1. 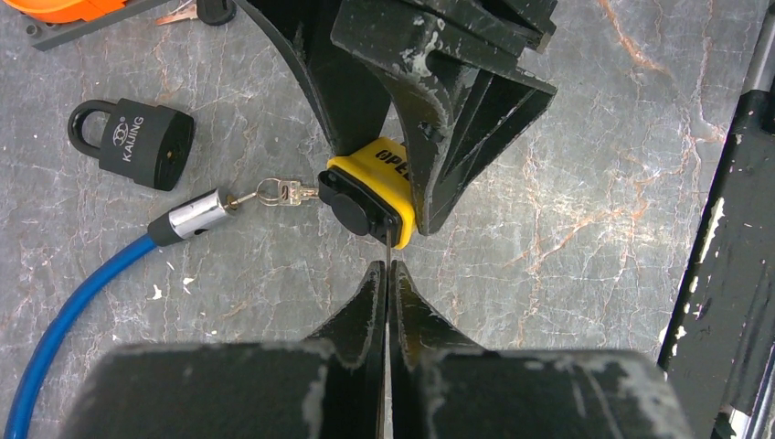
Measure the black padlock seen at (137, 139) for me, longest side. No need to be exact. 4 inches.
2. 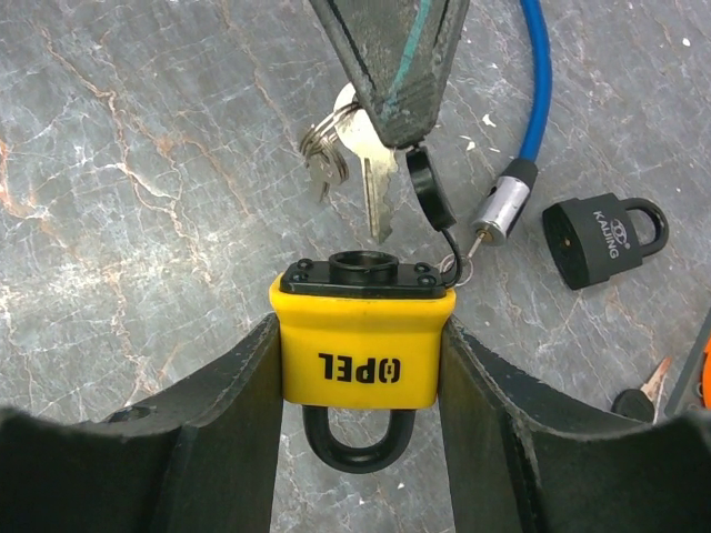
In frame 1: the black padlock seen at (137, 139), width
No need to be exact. Roughly 2 inches.
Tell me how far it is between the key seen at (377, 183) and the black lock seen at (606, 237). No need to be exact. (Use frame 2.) Straight line: 9 inches.
